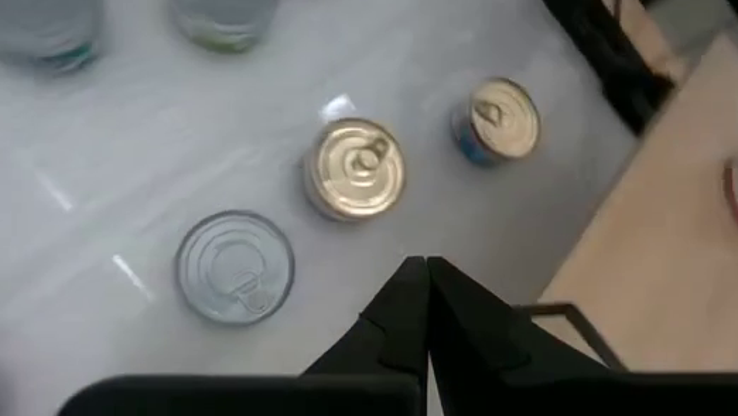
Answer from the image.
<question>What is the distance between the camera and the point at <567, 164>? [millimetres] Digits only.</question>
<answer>546</answer>
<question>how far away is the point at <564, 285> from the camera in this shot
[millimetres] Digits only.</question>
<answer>302</answer>
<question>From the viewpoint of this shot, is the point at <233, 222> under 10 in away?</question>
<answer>no</answer>
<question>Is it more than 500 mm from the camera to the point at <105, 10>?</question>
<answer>no</answer>
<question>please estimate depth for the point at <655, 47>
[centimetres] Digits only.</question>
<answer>65.1</answer>
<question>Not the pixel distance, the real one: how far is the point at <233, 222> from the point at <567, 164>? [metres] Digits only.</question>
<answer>0.401</answer>
